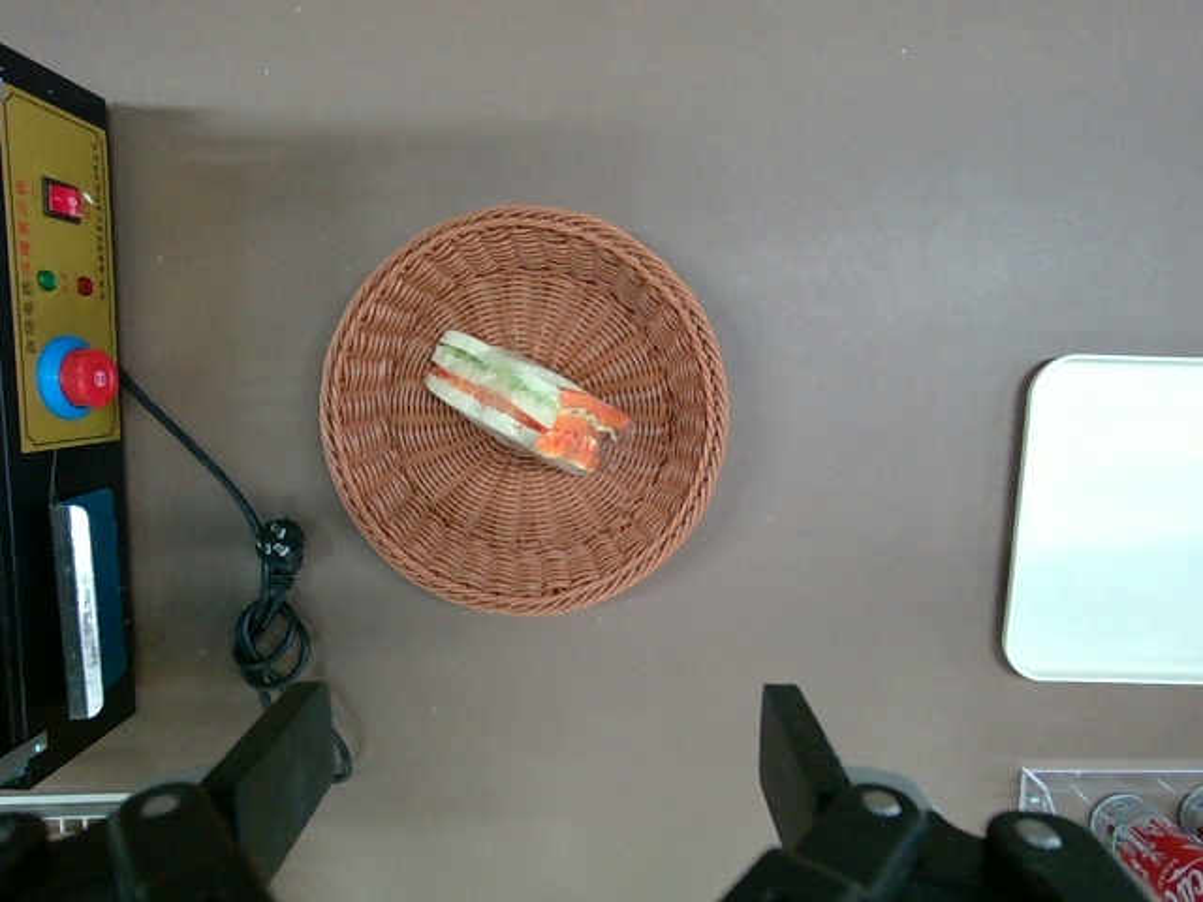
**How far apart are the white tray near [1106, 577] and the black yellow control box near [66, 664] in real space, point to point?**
30.9 inches

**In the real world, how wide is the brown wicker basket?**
11.4 inches

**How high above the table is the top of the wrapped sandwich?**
5.0 inches

